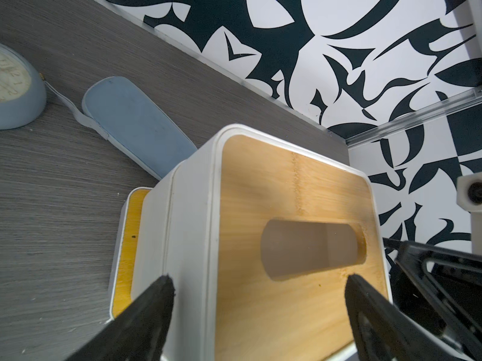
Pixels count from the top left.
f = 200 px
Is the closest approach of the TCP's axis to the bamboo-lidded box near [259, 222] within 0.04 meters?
Yep.

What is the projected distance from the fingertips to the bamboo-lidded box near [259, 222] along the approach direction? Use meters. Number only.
0.021

